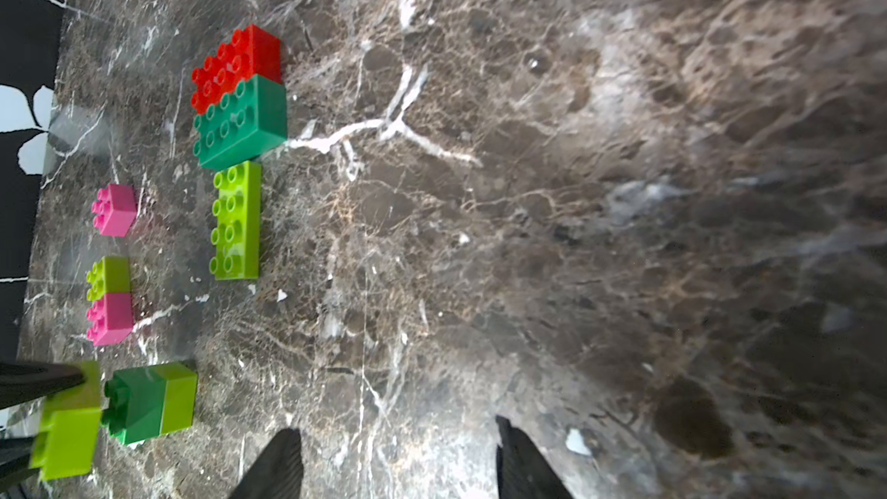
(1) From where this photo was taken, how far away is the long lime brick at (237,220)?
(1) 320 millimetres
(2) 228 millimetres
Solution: 2
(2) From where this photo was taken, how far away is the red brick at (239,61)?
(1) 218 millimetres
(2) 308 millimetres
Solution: 1
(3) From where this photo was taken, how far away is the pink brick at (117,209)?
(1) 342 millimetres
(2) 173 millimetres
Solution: 1
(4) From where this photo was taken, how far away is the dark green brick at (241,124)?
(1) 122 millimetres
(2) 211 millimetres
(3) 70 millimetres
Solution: 2
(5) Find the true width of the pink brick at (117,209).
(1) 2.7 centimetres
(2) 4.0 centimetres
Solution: 2
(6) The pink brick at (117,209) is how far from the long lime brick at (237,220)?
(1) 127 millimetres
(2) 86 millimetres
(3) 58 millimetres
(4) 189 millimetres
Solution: 4
